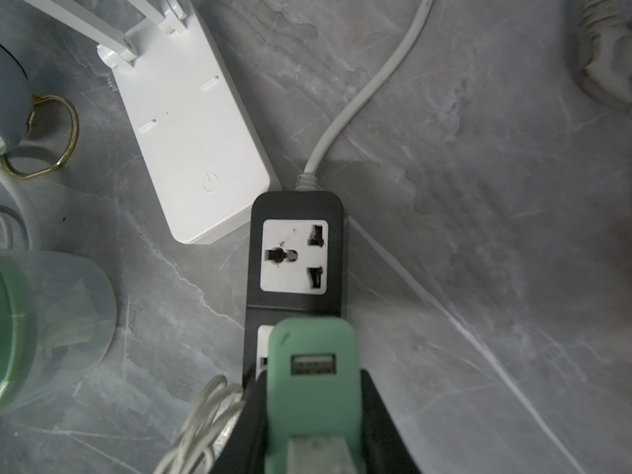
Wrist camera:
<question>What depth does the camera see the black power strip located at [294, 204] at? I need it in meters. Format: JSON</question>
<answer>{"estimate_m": 0.139}</answer>
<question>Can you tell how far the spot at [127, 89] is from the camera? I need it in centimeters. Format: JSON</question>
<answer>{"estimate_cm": 16.9}</answer>
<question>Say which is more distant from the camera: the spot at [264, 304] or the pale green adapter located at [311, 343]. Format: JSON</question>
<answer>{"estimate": "spot at [264, 304]"}</answer>
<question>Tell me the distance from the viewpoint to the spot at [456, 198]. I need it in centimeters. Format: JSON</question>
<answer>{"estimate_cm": 15.5}</answer>
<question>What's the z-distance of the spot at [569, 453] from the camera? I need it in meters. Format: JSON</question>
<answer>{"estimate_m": 0.137}</answer>
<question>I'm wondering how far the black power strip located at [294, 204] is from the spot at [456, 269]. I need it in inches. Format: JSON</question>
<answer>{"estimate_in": 3.7}</answer>
